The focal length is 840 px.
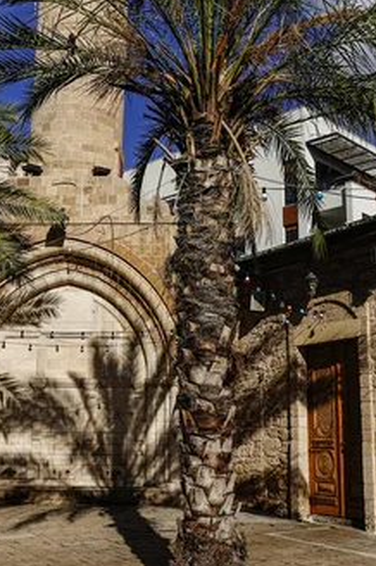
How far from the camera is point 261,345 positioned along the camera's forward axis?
13955 millimetres

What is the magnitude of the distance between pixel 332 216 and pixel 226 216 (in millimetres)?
11750

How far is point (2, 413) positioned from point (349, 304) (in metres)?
7.48

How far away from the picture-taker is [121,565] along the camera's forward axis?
30.8 ft

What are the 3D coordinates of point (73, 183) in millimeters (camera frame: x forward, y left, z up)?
(16266, 2237, 1934)

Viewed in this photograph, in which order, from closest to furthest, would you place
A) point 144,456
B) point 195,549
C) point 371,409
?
1. point 195,549
2. point 371,409
3. point 144,456

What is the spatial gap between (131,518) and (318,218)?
18.2ft

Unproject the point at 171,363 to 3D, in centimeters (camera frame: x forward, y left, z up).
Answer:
(1603, 31, -150)

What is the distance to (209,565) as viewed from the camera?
633 cm

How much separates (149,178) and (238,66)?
2274cm

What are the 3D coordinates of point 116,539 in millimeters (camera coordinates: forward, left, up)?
(11295, 937, -3336)

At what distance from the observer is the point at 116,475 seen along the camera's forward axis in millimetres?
16105

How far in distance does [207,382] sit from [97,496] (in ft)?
32.7

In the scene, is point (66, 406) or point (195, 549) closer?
point (195, 549)

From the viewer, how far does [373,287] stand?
37.9 ft

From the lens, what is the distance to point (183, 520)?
261 inches

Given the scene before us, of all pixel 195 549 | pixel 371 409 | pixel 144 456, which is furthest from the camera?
pixel 144 456

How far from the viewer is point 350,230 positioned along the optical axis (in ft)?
38.0

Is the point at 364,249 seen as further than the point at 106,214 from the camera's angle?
No

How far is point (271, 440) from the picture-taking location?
1345cm

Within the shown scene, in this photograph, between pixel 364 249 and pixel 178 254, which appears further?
pixel 364 249

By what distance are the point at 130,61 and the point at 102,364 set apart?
9890mm

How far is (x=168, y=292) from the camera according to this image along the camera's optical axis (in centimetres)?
1597
